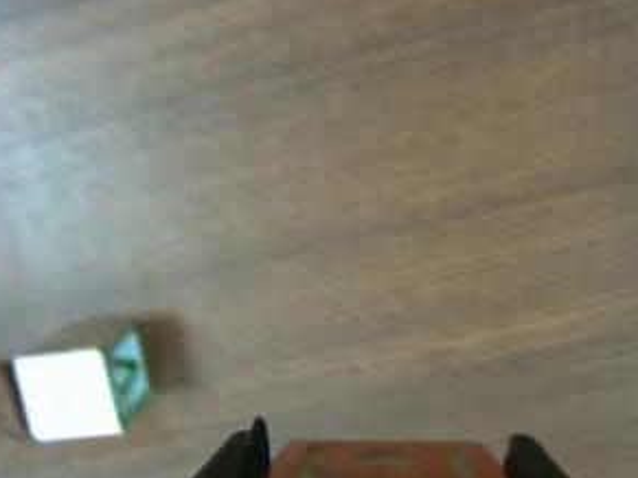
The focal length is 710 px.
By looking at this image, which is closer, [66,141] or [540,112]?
[540,112]

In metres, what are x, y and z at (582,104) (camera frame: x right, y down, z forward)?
(0.086, -0.044, 0.224)

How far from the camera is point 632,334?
0.784 ft

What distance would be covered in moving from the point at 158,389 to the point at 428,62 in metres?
0.153

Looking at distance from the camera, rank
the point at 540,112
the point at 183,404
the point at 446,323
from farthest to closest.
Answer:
the point at 183,404, the point at 446,323, the point at 540,112

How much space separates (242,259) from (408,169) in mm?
67

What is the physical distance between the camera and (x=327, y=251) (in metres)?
0.249

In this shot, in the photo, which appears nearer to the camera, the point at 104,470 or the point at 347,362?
the point at 347,362

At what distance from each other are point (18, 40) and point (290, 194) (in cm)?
10.6

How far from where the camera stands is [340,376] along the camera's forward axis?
25.9 cm

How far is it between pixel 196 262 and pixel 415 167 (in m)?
0.084

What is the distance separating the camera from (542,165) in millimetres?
231

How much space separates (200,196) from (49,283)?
0.066m

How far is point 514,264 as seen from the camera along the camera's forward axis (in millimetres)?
240

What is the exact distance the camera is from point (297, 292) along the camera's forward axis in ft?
0.834

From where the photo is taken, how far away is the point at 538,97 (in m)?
0.226

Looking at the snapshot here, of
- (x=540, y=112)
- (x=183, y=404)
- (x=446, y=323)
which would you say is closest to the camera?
(x=540, y=112)

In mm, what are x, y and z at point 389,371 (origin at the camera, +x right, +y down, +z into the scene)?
(26, 47, 255)

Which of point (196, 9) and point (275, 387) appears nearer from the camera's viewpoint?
point (196, 9)

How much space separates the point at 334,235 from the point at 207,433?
0.090m

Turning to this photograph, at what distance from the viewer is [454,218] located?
0.239m

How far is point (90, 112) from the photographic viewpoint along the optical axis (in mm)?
251

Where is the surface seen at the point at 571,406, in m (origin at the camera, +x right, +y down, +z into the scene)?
(0.090, 0.060, 0.248)
